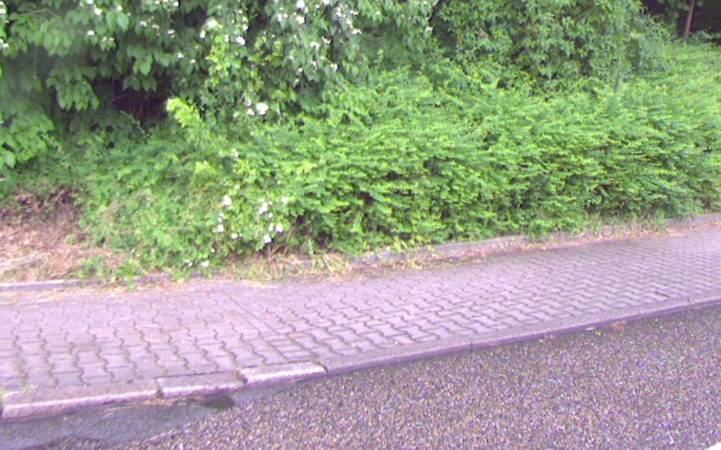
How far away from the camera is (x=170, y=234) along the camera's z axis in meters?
6.56

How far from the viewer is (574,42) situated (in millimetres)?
9035

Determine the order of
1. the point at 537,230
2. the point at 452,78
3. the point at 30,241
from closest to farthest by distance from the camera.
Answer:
the point at 30,241, the point at 537,230, the point at 452,78

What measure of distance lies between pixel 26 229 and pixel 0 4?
65.8 inches

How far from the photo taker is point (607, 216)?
911 cm

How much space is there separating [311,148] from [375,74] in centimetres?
140

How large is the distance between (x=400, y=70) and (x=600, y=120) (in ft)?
6.87

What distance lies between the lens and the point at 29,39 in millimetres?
6406

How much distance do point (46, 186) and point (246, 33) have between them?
2089mm

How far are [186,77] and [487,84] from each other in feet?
8.95

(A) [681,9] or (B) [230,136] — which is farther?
(A) [681,9]

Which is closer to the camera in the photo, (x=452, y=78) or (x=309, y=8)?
(x=309, y=8)

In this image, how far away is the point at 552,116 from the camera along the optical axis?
8429mm

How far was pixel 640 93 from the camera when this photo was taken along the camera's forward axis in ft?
30.2

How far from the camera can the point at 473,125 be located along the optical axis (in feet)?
26.1

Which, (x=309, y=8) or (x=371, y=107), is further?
(x=371, y=107)

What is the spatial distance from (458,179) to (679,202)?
10.0 ft

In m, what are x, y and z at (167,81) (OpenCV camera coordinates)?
(-1.72, -1.22, 7.73)

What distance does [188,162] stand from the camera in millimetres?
6744

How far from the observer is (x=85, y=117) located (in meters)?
7.46

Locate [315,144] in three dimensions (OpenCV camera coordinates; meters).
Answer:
(-0.37, -0.63, 7.14)

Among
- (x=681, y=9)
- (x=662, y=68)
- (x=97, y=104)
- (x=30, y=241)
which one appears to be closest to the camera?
(x=30, y=241)

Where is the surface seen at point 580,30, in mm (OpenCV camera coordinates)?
(2261, -1919, 9084)
